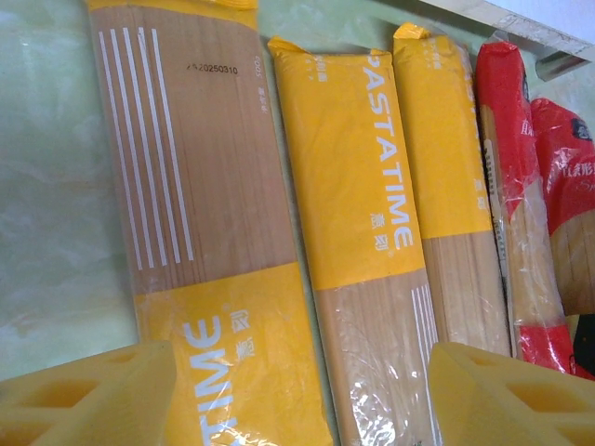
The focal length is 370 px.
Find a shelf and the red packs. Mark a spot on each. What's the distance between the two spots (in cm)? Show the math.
Shelf: at (521, 19), depth: about 25.7 cm
Red packs: at (511, 205), depth: about 26.0 cm
Offset in the image plane: about 13.2 cm
Depth offset = 26.0 - 25.7 = 0.3 cm
Straight-line distance = sqrt(offset in the image plane^2 + depth offset^2) = sqrt(13.2^2 + 0.3^2) = 13.2 cm
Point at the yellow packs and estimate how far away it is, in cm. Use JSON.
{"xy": [358, 205], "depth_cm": 21.3}
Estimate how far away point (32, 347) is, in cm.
15.1
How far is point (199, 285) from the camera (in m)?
0.161
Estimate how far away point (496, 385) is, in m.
0.067
